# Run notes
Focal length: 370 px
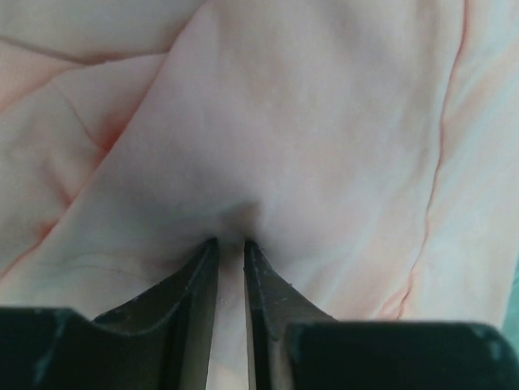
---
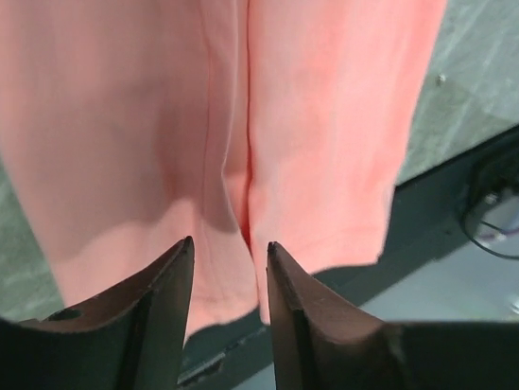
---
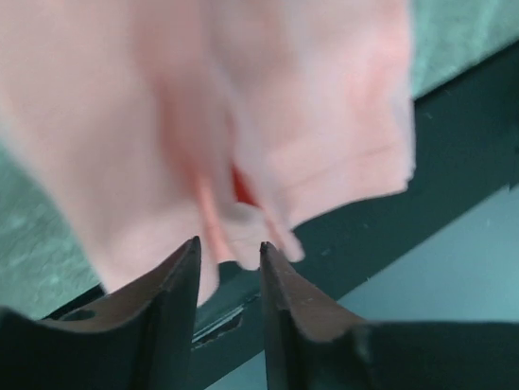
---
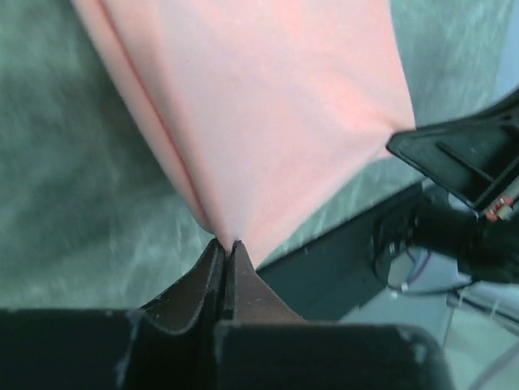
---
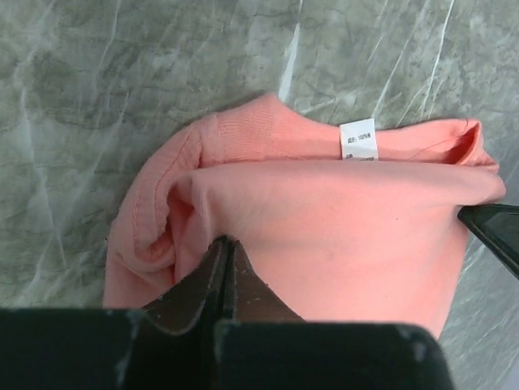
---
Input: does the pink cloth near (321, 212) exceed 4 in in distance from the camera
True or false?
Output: True.
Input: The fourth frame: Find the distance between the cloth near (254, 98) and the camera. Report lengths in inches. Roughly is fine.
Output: 8
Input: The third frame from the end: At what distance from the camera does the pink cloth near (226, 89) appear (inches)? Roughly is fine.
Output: 7
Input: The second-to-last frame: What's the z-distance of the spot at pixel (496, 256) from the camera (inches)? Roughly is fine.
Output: 15
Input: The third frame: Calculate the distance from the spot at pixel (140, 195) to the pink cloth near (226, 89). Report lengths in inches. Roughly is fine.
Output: 3
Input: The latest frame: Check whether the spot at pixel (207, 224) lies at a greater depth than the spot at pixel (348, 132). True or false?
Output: False.
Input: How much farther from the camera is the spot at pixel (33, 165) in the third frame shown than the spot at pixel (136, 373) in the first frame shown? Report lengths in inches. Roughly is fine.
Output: 4
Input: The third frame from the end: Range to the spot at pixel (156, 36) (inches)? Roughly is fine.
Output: 6
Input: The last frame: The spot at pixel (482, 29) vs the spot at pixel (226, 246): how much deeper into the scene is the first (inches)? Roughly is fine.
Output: 3
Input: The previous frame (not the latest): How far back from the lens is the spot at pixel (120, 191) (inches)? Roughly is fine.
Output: 7
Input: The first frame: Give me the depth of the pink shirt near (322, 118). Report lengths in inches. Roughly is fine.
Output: 5
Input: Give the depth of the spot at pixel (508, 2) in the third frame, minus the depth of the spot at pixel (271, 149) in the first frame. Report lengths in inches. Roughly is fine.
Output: 4
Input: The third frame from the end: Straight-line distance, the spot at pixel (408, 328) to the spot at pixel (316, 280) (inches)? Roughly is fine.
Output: 9
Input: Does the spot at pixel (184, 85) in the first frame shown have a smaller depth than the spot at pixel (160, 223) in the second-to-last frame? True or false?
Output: True.
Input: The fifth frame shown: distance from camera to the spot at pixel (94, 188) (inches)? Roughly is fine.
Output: 5
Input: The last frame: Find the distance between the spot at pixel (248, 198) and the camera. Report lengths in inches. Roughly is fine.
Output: 6
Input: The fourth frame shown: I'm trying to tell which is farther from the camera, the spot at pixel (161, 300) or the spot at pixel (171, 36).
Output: spot at pixel (171, 36)
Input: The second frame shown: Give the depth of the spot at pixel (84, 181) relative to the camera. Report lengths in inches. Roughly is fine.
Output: 6
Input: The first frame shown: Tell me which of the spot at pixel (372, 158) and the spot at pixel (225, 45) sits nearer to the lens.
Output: spot at pixel (225, 45)
